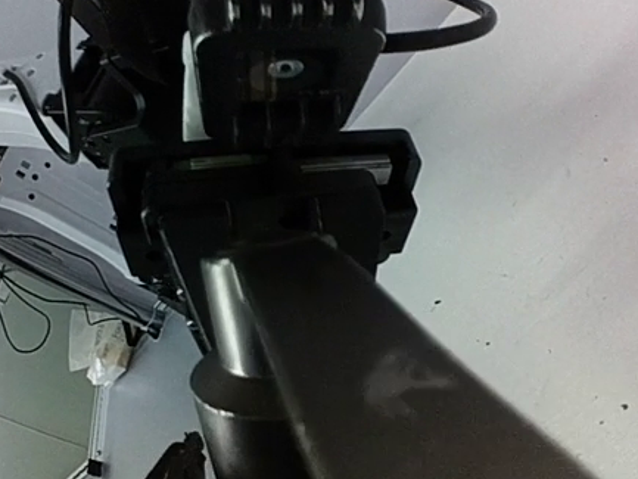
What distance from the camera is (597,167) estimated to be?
13.48 inches

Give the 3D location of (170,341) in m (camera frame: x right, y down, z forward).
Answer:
(-0.236, 0.165, 0.778)

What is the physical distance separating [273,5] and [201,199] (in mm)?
77

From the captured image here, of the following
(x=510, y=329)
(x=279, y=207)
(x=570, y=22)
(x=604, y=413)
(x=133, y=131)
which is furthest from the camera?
(x=570, y=22)

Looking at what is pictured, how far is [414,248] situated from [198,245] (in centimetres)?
35.2

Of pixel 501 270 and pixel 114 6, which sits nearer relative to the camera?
pixel 114 6

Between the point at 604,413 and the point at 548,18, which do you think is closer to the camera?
the point at 604,413

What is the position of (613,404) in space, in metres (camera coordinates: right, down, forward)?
(0.179, 0.101, 0.263)

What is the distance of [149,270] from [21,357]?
1591 mm

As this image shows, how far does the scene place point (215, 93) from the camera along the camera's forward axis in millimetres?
99

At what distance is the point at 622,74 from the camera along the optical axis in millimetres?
351

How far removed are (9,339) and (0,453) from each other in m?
0.690

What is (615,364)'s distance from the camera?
27.3 centimetres

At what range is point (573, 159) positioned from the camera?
364mm

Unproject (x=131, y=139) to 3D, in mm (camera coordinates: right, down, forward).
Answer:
(-90, -48, 230)

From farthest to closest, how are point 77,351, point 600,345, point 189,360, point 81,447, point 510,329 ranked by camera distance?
1. point 81,447
2. point 77,351
3. point 189,360
4. point 510,329
5. point 600,345

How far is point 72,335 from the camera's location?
878 millimetres

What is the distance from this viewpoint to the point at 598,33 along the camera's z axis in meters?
0.385

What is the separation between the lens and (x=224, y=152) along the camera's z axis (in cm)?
15.6

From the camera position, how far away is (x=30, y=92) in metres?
0.262

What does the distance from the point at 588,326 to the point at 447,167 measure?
0.745ft

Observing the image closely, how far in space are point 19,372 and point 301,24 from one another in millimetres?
1766

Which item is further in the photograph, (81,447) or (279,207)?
(81,447)
